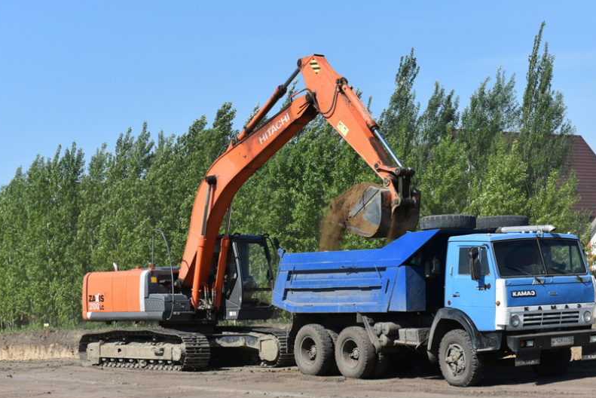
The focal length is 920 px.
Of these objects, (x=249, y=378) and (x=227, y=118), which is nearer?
(x=249, y=378)

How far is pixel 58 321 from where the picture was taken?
39167mm

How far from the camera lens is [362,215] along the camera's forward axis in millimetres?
16972

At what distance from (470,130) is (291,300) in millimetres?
29202

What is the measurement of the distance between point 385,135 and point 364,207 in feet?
93.5

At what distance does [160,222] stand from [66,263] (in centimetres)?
534

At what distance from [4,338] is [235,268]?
18471mm

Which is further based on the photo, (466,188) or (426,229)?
(466,188)

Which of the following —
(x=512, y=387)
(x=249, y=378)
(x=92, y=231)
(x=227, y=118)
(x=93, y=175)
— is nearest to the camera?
(x=512, y=387)

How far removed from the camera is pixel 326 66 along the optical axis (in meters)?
18.6

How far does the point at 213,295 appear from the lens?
861 inches

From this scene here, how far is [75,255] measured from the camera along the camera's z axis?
37747 mm

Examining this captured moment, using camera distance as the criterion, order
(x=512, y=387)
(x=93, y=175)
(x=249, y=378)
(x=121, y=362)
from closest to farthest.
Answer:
(x=512, y=387) → (x=249, y=378) → (x=121, y=362) → (x=93, y=175)

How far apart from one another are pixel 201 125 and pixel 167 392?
3252 cm

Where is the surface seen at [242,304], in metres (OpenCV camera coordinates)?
(-1.30, 2.48, 21.61)

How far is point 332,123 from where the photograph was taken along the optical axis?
59.1 ft

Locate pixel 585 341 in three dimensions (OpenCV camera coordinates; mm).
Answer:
(5145, 2536, 16144)

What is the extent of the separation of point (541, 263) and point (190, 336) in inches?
342

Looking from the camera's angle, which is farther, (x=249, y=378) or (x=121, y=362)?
(x=121, y=362)

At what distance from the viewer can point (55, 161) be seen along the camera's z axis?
1940 inches

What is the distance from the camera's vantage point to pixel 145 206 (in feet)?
121

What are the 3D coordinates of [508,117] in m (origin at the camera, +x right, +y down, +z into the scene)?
(10.95, -4.22, 47.63)

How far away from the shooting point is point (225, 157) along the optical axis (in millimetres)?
20916
